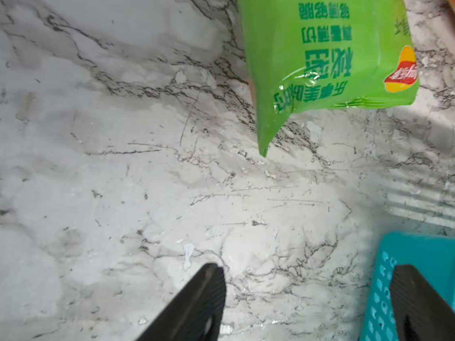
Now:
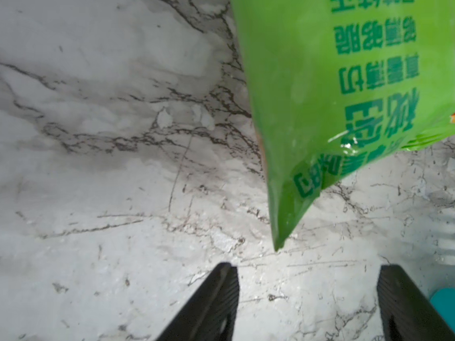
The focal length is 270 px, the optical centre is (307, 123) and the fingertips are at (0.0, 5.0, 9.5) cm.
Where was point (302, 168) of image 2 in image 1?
[279, 90]
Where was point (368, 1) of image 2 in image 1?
out of view
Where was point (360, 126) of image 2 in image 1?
[314, 64]
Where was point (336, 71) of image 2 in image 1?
[299, 29]
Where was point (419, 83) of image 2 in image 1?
[352, 44]
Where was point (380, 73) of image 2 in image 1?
[326, 33]
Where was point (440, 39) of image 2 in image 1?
[366, 20]
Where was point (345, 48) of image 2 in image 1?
[305, 16]
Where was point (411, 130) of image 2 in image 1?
[350, 77]
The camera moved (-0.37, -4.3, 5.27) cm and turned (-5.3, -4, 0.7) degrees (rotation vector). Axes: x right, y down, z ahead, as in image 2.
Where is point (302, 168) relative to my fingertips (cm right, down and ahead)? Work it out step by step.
Same point in image 1: (279, 90)
Lens distortion: small
Without the rotation = (279, 90) rotated by (5.3, 4, -0.7) degrees = (297, 65)
Shift in y = 65 - 168 = -103 px
Pixels from centre = 65 - 123 = -58 px
Depth = (focal length * move down - pixels from centre * move ahead) / shift = (270 * (-4.3) - (-58) * 5.27) / (-103) = (-1161 - (-305.66)) / (-103) = -855.34 / (-103) = 8.3 cm
Right of the camera = (x - centre x) * depth / focal length = (302 - 307) * 8.3 / 270 = -0.2 cm
Down from the camera = (y - centre y) * depth / focal length = (168 - 123) * 8.3 / 270 = 1.4 cm
From the fingertips = (right, down, depth) - fingertips = (-0.2, 1.4, 8.3) - (0.0, 5.0, 9.5) = (-0.2, -3.6, -1.2) cm
If I closed now, would that point be between the fingertips? no
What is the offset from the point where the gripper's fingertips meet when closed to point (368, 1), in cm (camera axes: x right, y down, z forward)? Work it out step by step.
Same point in image 1: out of view, so can't triangulate
Depth: about 8.3 cm
Right of the camera: about 1.9 cm
Down from the camera: about -3.5 cm
From the fingertips = (right, down, depth) - fingertips = (1.9, -3.5, 8.3) - (0.0, 5.0, 9.5) = (1.9, -8.5, -1.2) cm
If I closed now, would that point be between the fingertips? no
